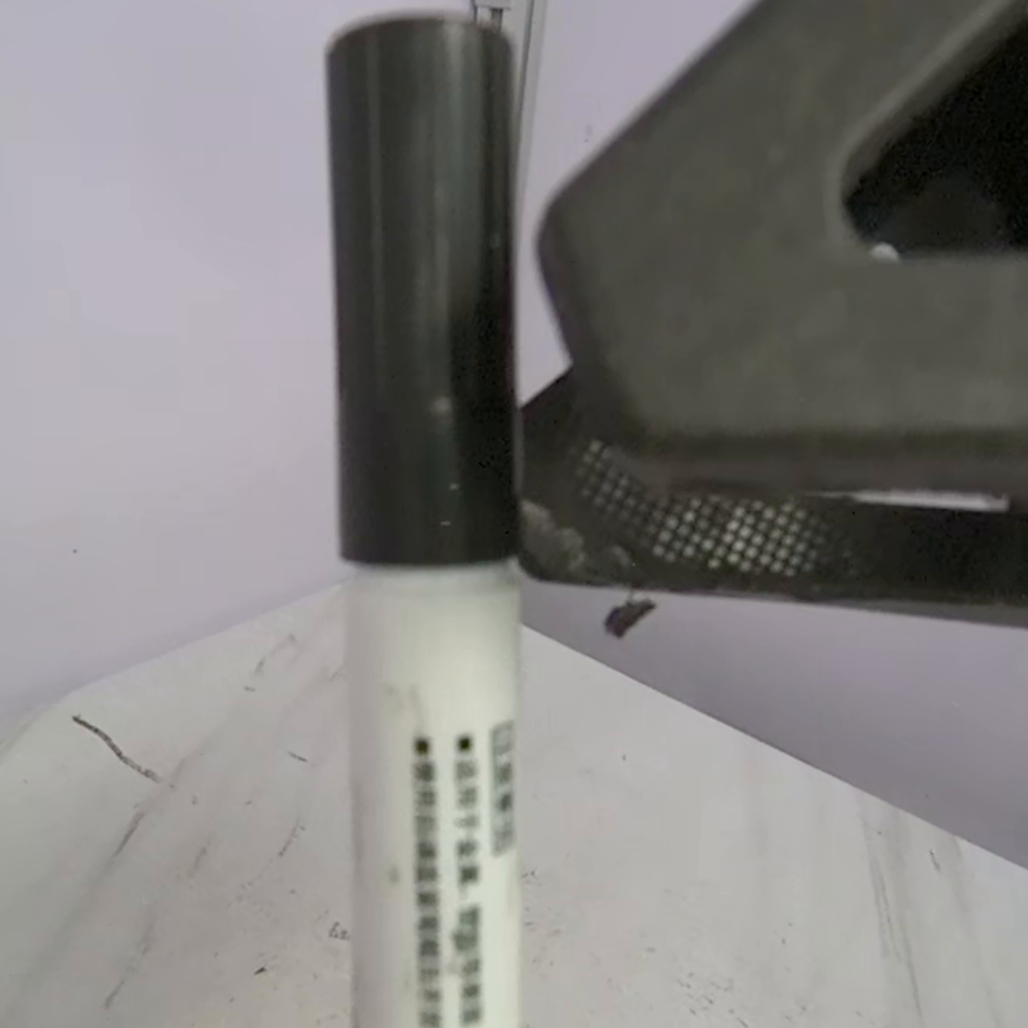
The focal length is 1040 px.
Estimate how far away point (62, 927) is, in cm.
41.4
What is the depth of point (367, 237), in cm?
6.8
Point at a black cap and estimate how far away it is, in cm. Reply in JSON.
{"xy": [418, 72], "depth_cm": 6.6}
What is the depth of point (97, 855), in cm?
45.0
